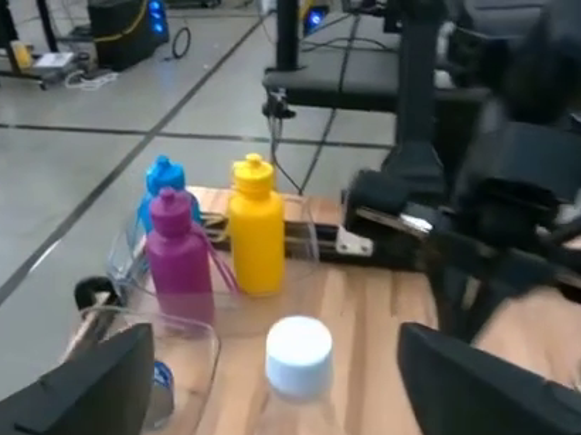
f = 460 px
Straight-line distance, gripper fingertips to the white cap?
a. 7cm
b. 10cm
b. 10cm
